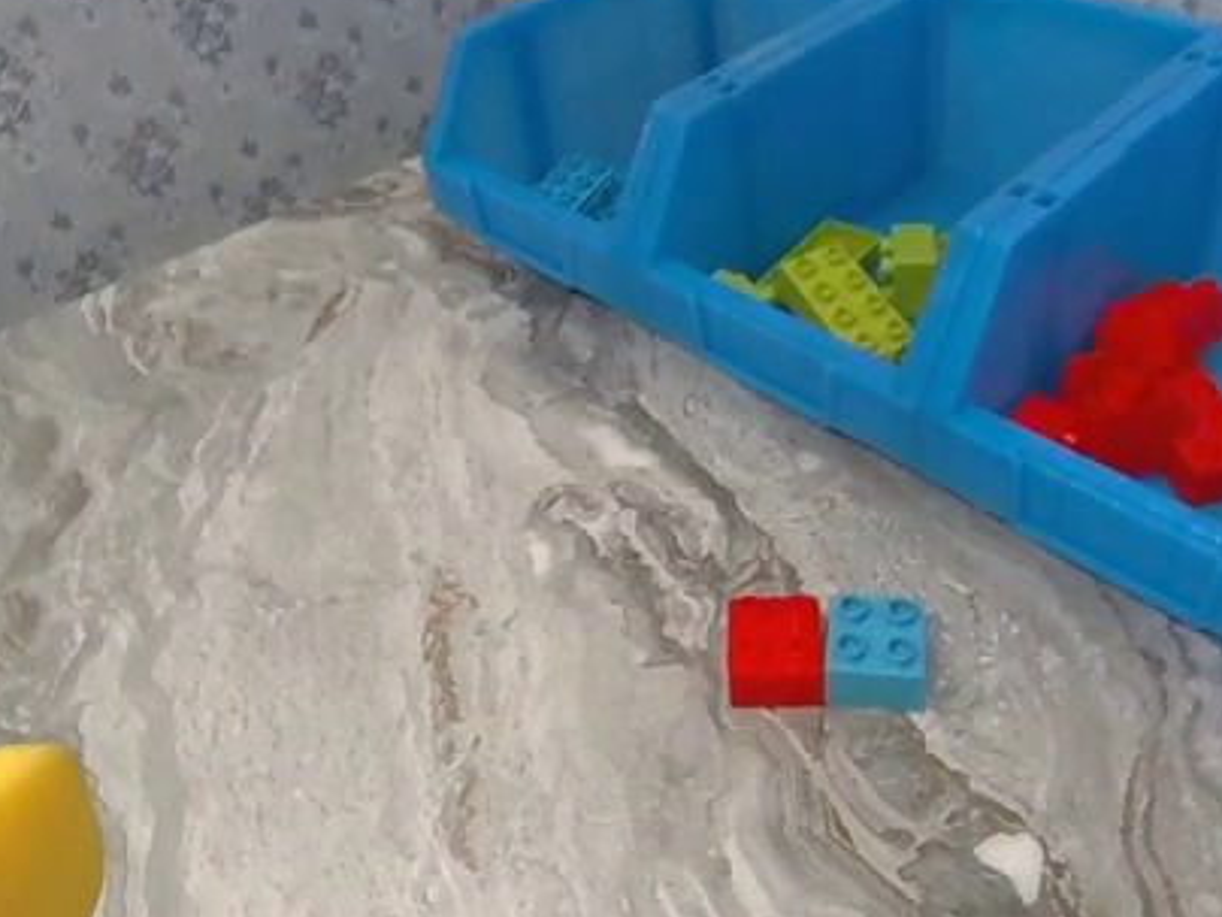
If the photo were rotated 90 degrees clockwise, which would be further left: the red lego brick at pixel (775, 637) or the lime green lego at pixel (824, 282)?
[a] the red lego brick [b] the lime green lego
a

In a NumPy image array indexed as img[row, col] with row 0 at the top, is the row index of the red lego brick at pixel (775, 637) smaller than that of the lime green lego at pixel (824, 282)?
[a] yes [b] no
b

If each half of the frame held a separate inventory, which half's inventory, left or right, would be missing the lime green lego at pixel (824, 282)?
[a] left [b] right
a

